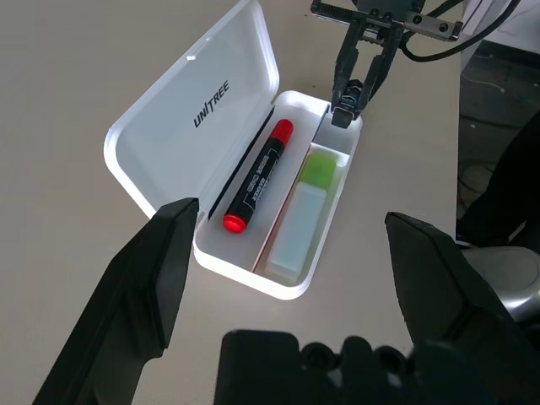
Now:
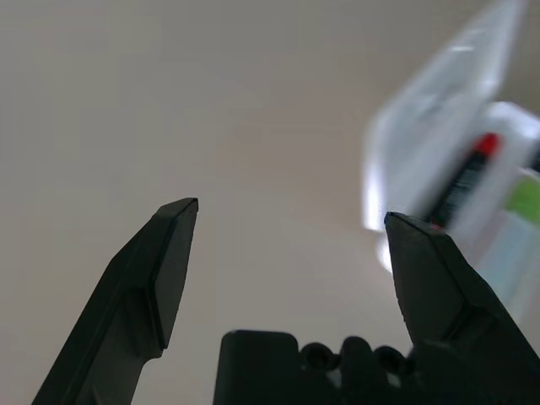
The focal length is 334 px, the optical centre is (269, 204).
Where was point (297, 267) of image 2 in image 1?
hidden
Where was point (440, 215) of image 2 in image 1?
[242, 204]
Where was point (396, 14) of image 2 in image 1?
[193, 34]
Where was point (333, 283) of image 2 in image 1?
hidden
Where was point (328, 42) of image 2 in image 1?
[129, 72]
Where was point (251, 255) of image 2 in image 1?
[63, 298]
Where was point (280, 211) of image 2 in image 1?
[91, 245]
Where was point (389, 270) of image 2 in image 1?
[205, 267]
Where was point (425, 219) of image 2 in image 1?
[227, 211]
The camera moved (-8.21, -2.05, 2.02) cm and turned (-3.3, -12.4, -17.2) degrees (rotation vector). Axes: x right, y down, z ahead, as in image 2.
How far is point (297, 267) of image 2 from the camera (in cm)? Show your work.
In image 1: hidden, so can't triangulate
Depth ≈ 21.7 cm
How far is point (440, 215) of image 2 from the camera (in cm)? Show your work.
In image 1: (242, 204)
Lens distortion: small
With the camera's turn undone = (242, 204) rotated by (3.3, 12.4, 17.2) degrees = (318, 188)
Disparity in x = 318 − 440 = -122 px
Pixels from centre = 318 − 269 = 49 px
Depth = (focal length × move right − pixels from centre × move ahead) ÷ disparity = (334 × (-8.21) − 49 × 2.02) ÷ (-122) = (-2742.14 − 98.98) ÷ (-122) = -2841.12 ÷ (-122) = 23.3 cm
